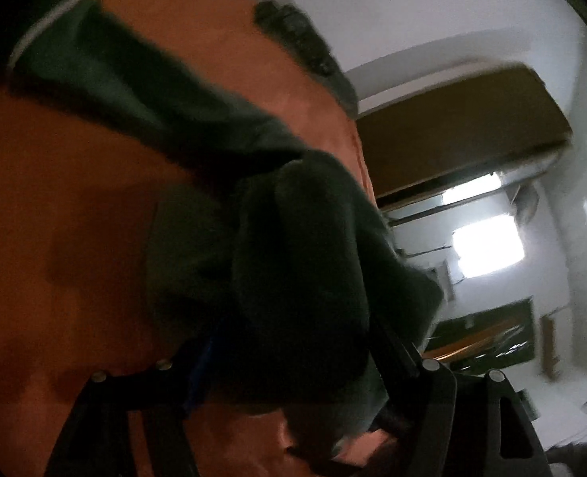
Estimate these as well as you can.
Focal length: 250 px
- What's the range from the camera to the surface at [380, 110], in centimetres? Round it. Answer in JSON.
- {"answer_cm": 144}
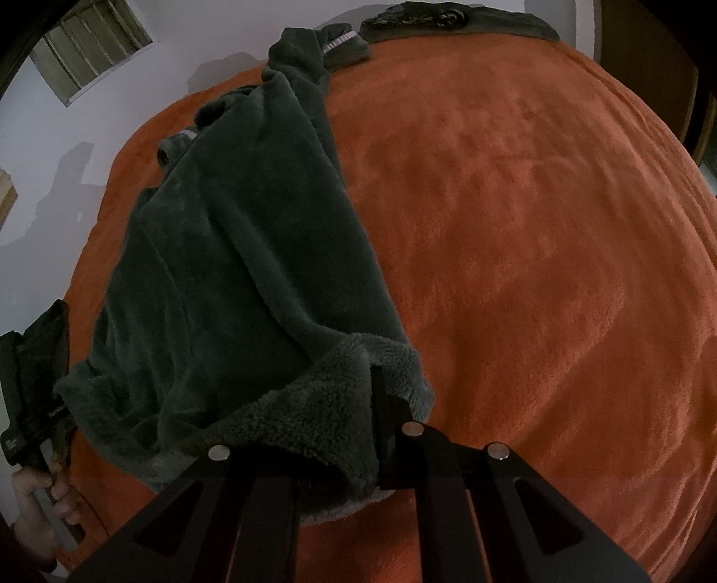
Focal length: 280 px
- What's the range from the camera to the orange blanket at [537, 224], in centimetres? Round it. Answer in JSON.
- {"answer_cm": 17}
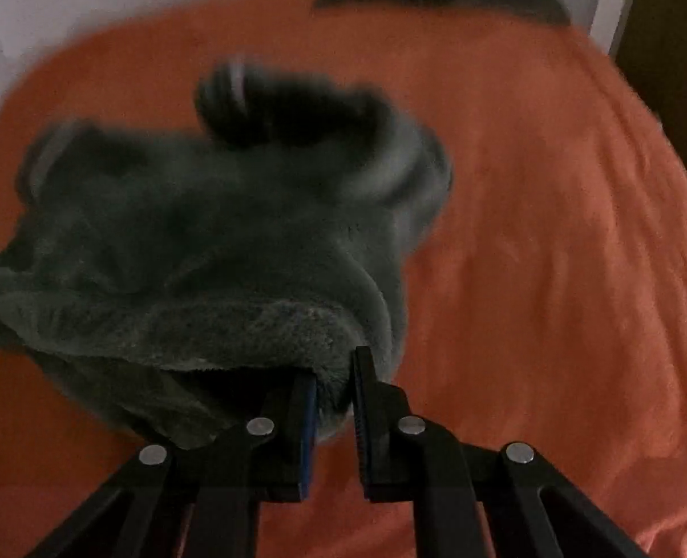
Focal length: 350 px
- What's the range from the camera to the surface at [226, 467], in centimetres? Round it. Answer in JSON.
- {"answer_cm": 7}
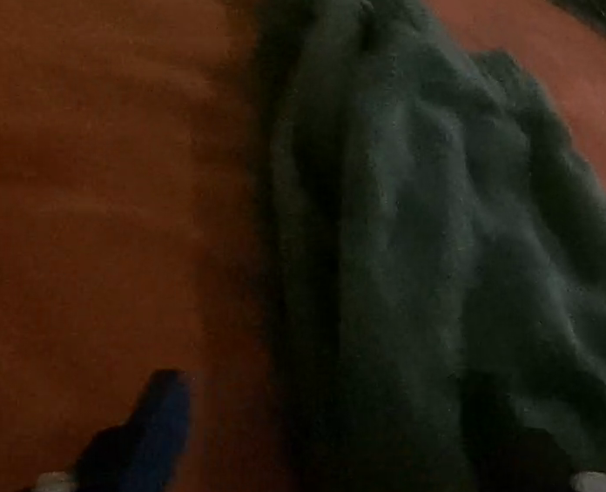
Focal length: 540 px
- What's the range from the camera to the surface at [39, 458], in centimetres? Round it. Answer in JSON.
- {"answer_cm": 16}
